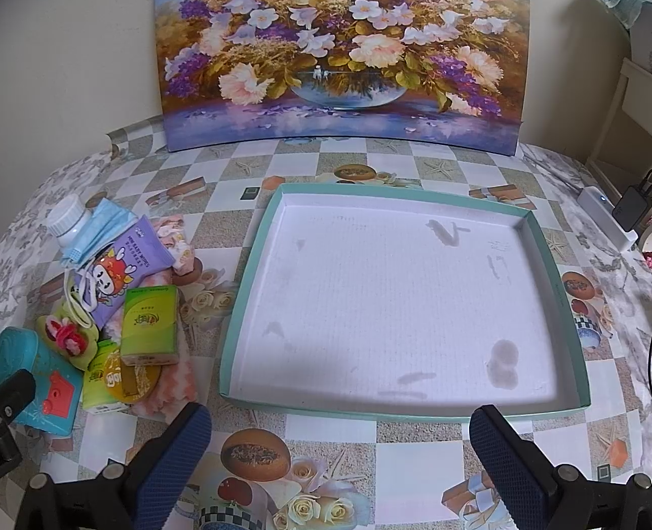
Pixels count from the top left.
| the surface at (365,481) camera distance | 17 cm |
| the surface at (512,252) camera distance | 30 cm |
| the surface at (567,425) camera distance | 18 cm |
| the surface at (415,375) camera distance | 22 cm |
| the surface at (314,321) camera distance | 25 cm |
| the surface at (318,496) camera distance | 17 cm |
